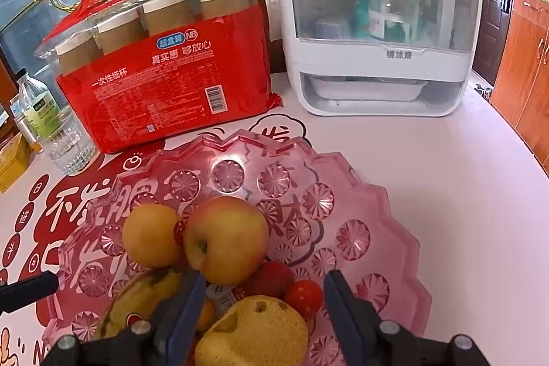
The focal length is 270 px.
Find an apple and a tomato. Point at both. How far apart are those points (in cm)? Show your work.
Apple: at (225, 233), depth ≈ 17.4 cm
Tomato: at (305, 294), depth ≈ 17.3 cm
Gap in the image plane ≈ 6.8 cm
Depth gap = 17.4 − 17.3 = 0.1 cm
Straight-line distance = √(gap in the image plane² + depth gap²) = √(6.8² + 0.1²) = 6.8 cm
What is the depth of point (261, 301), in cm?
15.1
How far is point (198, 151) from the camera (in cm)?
23.5
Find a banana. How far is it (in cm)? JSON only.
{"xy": [152, 286], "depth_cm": 18.5}
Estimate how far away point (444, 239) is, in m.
0.214
